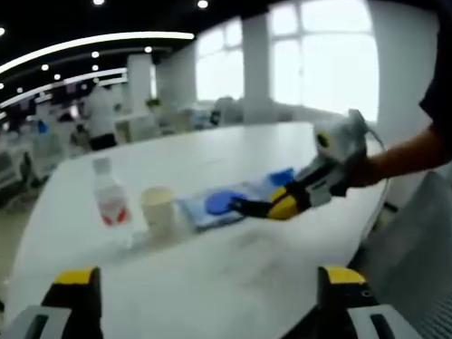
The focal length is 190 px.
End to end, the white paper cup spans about 0.10m.
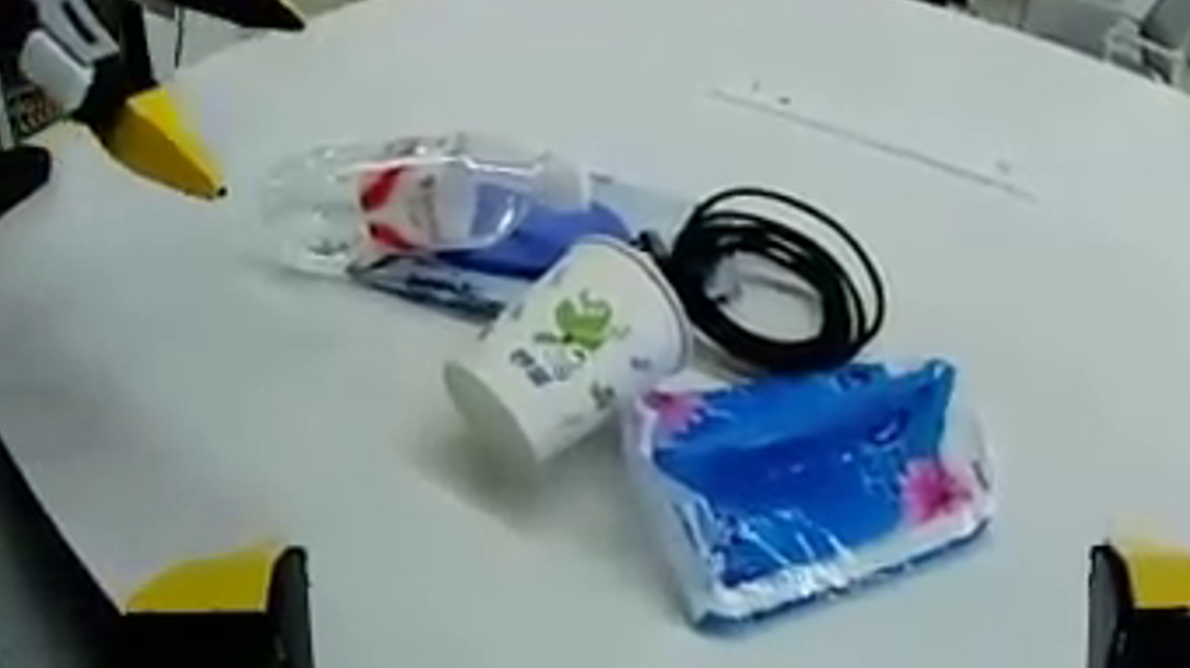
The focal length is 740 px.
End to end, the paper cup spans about 0.09m.
